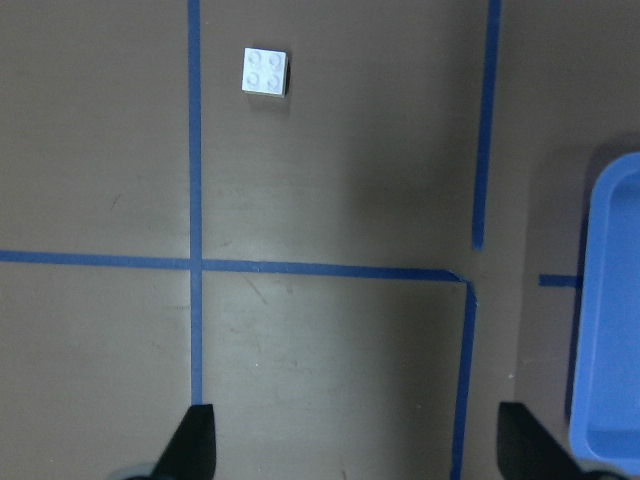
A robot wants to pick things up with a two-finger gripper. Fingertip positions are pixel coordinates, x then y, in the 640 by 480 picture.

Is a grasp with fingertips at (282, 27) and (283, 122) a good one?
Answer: Yes

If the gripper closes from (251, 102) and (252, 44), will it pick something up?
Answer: Yes

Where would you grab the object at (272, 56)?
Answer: [[233, 71], [300, 78]]

